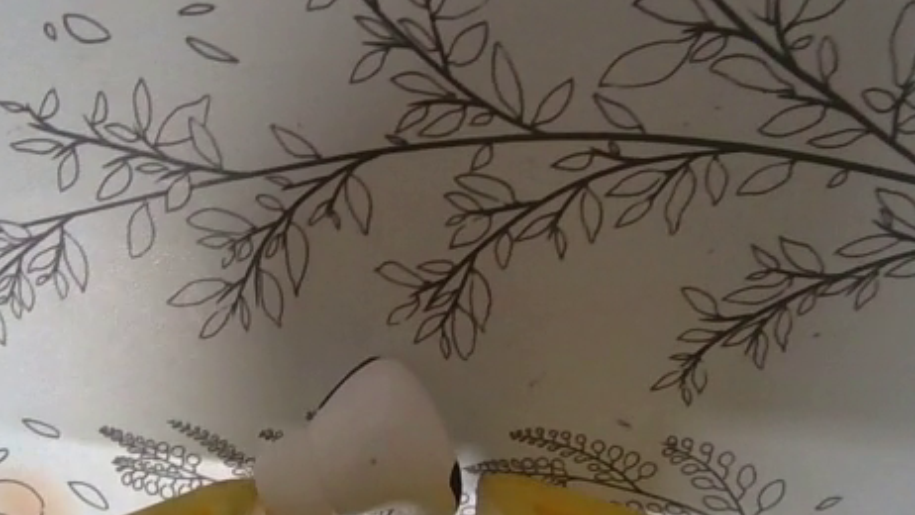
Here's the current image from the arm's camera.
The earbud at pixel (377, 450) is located 0.8 centimeters from the end effector's fingertips.
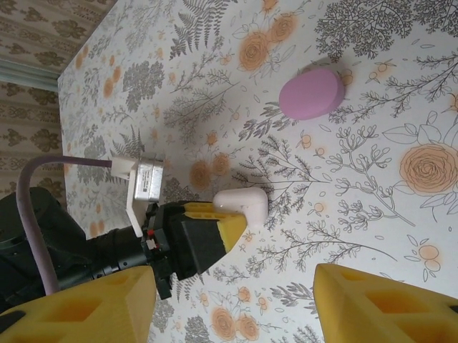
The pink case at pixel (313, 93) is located 20.5 centimeters from the end effector's fingertips.
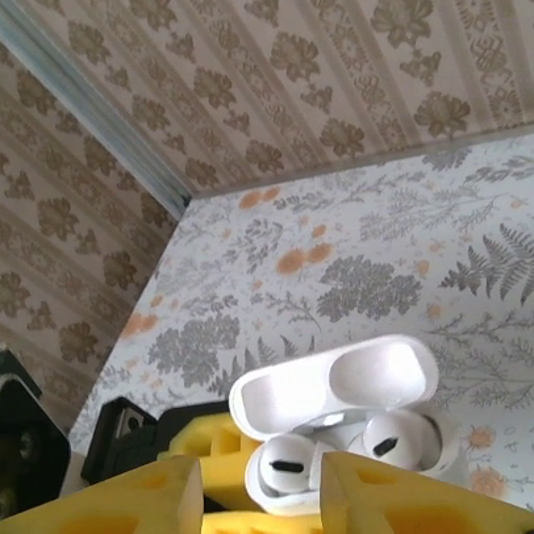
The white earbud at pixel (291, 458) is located 4.5 centimeters from the end effector's fingertips.
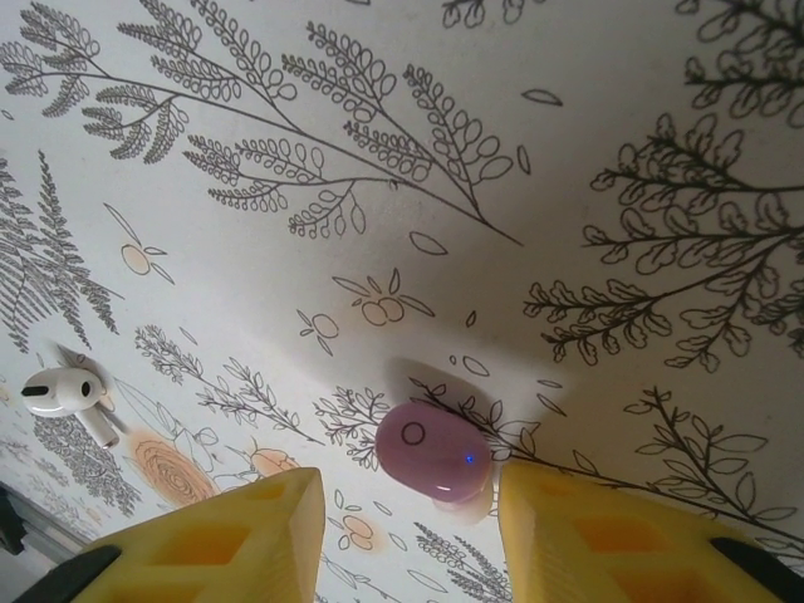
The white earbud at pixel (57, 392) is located 11.9 centimeters from the end effector's fingertips.
